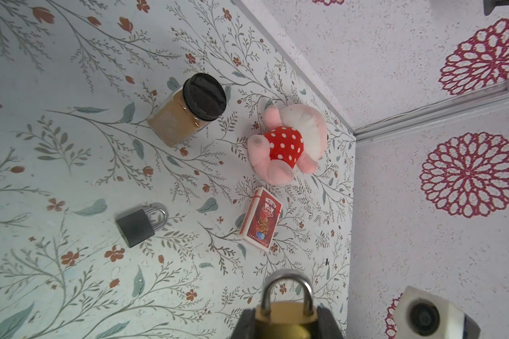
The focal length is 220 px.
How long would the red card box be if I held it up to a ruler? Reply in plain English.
Approximately 8.9 centimetres.
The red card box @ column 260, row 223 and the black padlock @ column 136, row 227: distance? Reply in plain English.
My estimate is 17.5 centimetres.
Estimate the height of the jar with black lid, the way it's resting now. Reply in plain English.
Its top is 10.6 centimetres up.
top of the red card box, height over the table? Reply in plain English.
It reaches 2.0 centimetres.
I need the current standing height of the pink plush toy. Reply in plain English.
It's 8.4 centimetres tall.
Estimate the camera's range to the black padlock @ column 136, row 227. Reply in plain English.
Roughly 25.4 centimetres from the viewpoint.
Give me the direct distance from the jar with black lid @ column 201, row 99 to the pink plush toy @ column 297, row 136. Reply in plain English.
Somewhere around 20.2 centimetres.
